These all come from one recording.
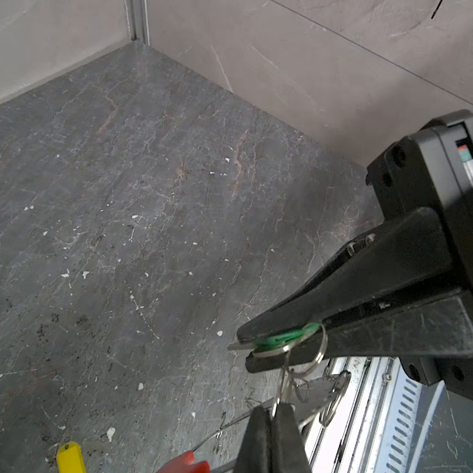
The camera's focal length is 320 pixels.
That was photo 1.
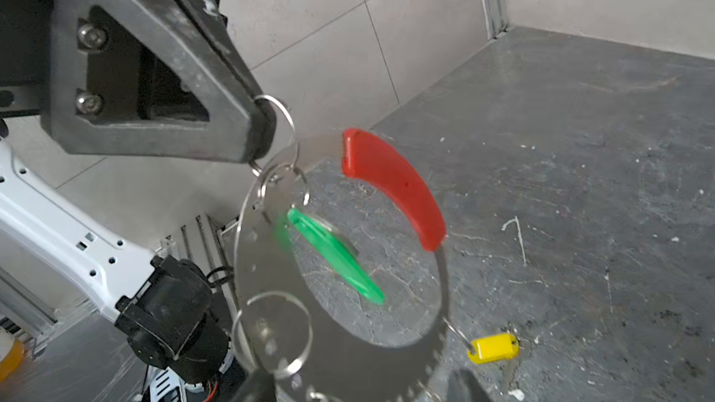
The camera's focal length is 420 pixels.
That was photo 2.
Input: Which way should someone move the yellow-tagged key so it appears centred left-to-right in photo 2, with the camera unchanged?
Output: left
